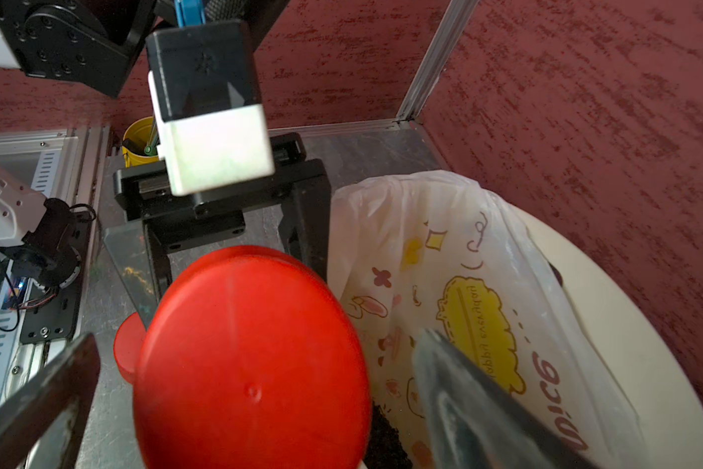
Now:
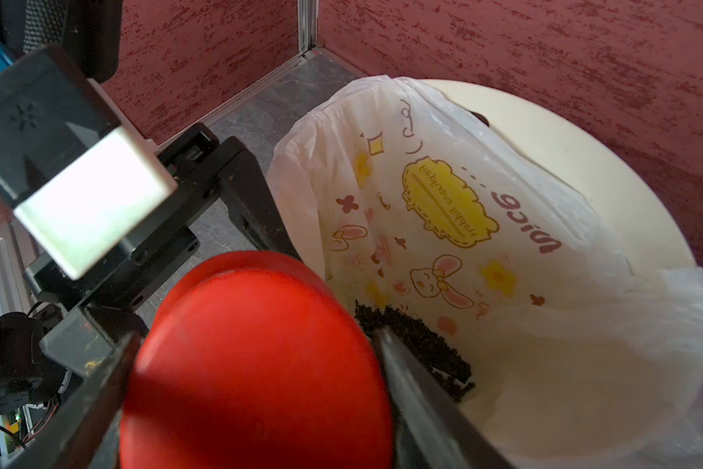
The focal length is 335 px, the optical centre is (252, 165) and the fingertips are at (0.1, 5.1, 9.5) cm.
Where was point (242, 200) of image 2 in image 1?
[303, 216]
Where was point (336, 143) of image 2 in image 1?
[399, 217]
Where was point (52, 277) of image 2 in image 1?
[131, 188]
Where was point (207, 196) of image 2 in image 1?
[274, 196]
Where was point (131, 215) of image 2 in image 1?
[237, 173]
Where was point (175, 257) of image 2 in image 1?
[221, 231]
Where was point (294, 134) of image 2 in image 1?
[363, 187]
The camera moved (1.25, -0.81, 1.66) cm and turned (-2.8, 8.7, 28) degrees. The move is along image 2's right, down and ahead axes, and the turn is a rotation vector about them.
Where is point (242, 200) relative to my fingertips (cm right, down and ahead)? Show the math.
In image 1: (303, 216)
Lens distortion: small
Corrected for the turn = (303, 216) rotated by (2.8, -8.7, -28) degrees = (267, 182)
Disparity in x = 267 - 242 = 25 px
Pixels from centre = 267 - 252 = 15 px
Depth = (focal length * move right - pixels from centre * move ahead) / disparity = (335 * 1.25 - 15 * 1.66) / 25 = (418.75 - 24.9) / 25 = 393.85 / 25 = 15.8 cm
Right of the camera = (x - centre x) * depth / focal length = (242 - 252) * 15.8 / 335 = -0.5 cm
Down from the camera = (y - centre y) * depth / focal length = (200 - 165) * 15.8 / 335 = 1.7 cm
Offset = (right, down, depth) - fingertips = (-0.5, 1.7, 15.8) - (0.1, 5.1, 9.5) = (-0.6, -3.4, 6.3) cm
Between the fingers? no
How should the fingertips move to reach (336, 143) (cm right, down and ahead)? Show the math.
In image 1: (399, 217)
Lens distortion: small, but non-square pixels can throw off triangulation
Estimated depth: about 31.1 cm
Right of the camera = (x - centre x) * depth / focal length = (336 - 252) * 31.1 / 335 = 7.8 cm
Down from the camera = (y - centre y) * depth / focal length = (143 - 165) * 31.1 / 335 = -2.0 cm
Offset = (right, down, depth) - fingertips = (7.8, -2.0, 31.1) - (0.1, 5.1, 9.5) = (7.7, -7.1, 21.6) cm
Between the fingers? no
